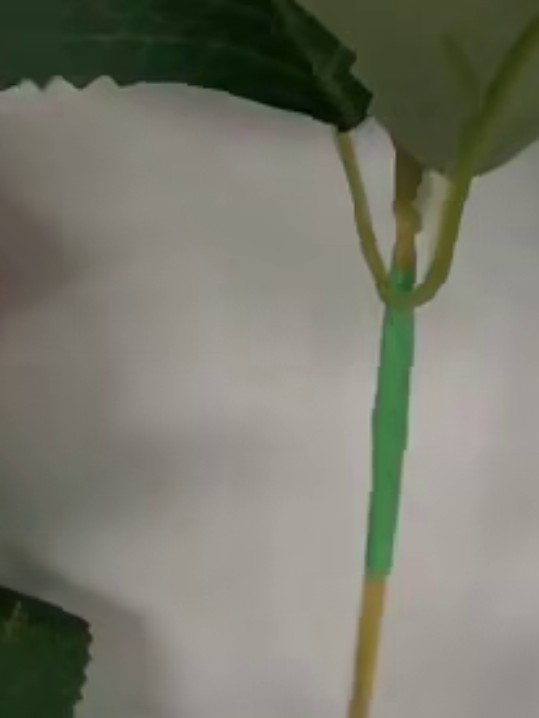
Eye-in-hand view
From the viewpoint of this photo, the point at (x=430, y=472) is 6.8 in away.
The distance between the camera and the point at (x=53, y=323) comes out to 7.2 in.
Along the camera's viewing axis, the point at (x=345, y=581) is 7.3 in out.
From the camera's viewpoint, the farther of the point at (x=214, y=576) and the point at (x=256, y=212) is the point at (x=214, y=576).
